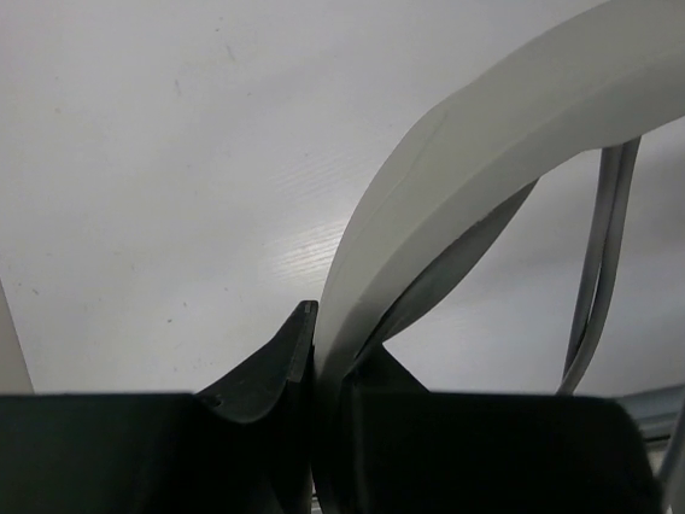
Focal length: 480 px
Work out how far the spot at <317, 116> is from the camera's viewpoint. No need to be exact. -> It's about 0.42 m away.
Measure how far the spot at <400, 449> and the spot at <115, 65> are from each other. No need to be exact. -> Estimated: 0.55 m.
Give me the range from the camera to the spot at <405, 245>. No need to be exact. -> It's 0.08 m away.
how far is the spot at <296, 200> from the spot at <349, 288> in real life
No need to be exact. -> roughly 0.35 m
